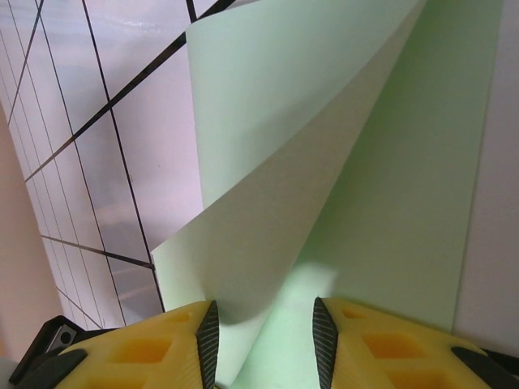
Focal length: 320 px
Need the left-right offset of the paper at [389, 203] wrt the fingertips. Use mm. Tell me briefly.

Looks like 28 mm right.

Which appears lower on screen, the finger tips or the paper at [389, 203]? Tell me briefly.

The finger tips are lower in the image.

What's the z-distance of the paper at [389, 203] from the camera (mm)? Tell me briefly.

It's about 75 mm away.

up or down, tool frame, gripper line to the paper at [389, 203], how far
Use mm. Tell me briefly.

Jog 38 mm up.

